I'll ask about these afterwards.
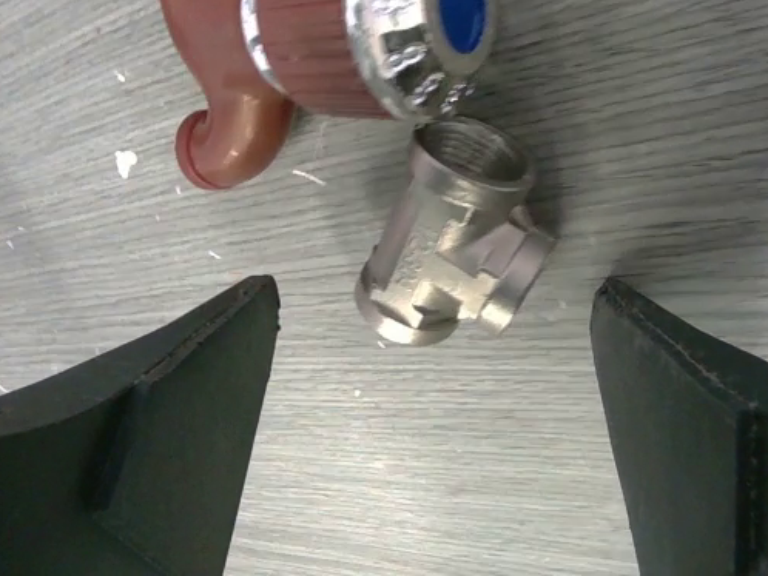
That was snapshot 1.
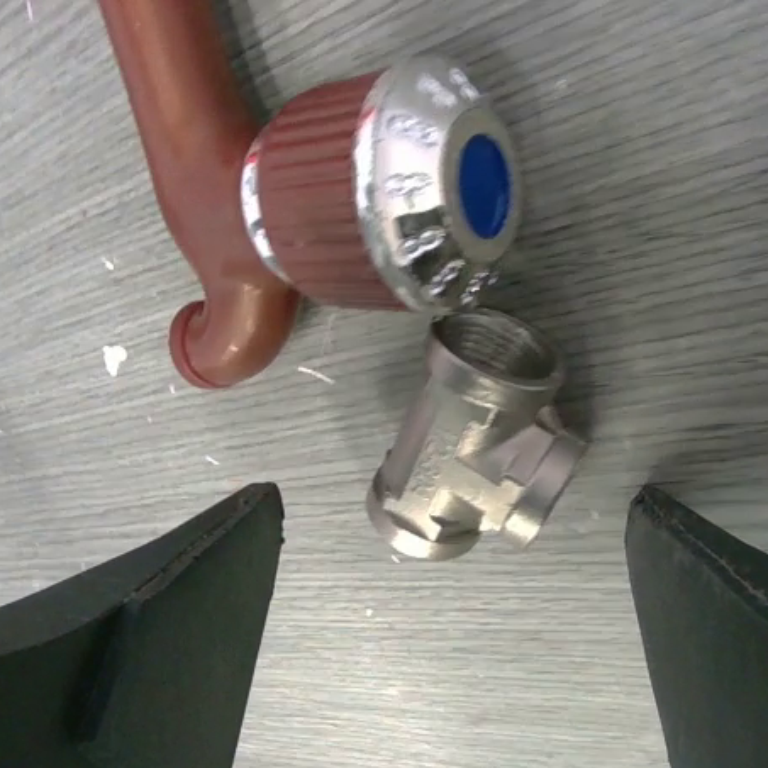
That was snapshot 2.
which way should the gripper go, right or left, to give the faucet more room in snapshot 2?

Right

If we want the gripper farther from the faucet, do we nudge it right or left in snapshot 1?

Right

